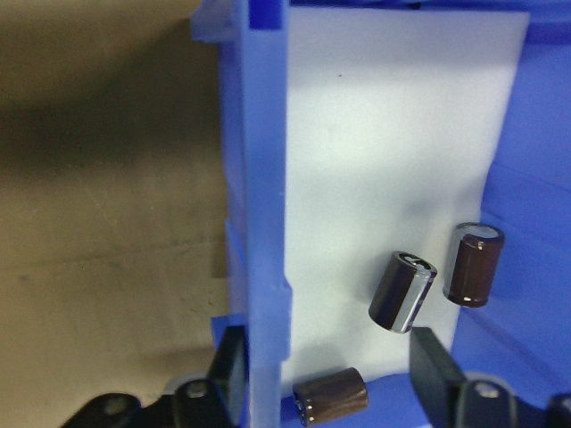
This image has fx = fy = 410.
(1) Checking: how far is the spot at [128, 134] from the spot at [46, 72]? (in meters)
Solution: 0.052 meters
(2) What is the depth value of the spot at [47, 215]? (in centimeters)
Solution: Roughly 25.7 centimeters from the viewpoint.
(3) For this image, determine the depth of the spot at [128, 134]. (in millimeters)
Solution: That's 247 millimeters.
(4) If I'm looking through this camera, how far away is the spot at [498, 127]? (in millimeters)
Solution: It's roughly 271 millimeters from the lens.
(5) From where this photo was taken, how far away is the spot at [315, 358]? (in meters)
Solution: About 0.321 meters from the camera.
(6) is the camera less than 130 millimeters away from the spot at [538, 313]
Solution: No.
